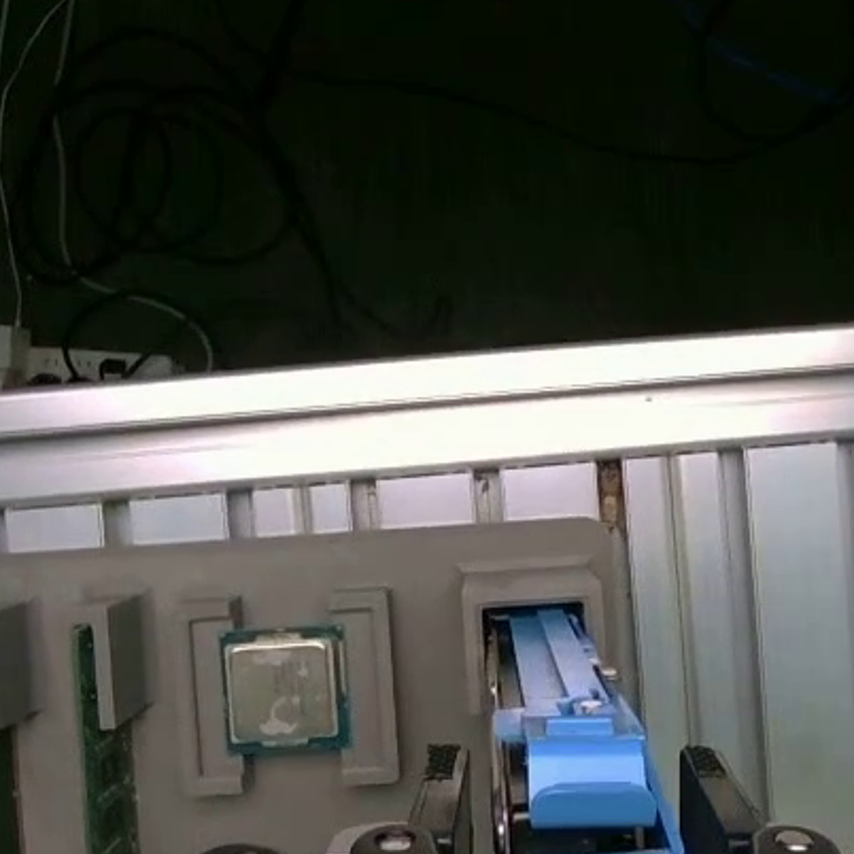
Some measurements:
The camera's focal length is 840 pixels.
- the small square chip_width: 3.5 cm
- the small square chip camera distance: 25.0 cm
